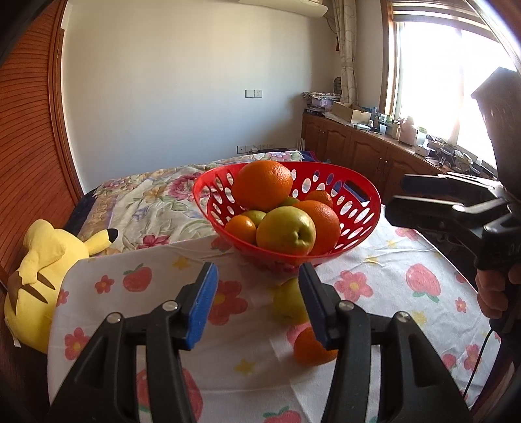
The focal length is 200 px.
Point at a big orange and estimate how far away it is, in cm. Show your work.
Position in the image: (263, 184)
Edges: (234, 181), (291, 189)
Size in pixels = sqrt((291 - 234)^2 + (189 - 181)^2) = 58 px
True size ≈ 8.5 cm
Depth = focal length * true size / size in pixels = 200 * 8.5 / 58 = 29.3 cm
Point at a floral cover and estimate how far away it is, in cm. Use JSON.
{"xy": [147, 198], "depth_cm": 90.5}
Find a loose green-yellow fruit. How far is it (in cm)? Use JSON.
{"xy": [288, 301], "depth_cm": 18.1}
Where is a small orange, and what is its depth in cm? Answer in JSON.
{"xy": [309, 347], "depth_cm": 14.2}
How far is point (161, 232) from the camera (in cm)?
71.0
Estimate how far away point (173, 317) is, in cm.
6.9
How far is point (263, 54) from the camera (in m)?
1.489
